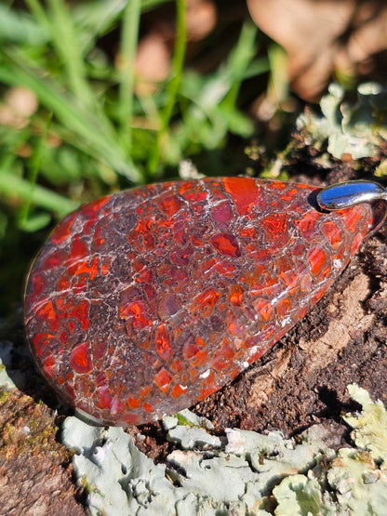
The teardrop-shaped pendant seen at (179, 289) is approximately 24 mm in width.
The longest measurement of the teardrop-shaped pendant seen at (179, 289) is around 42 mm.
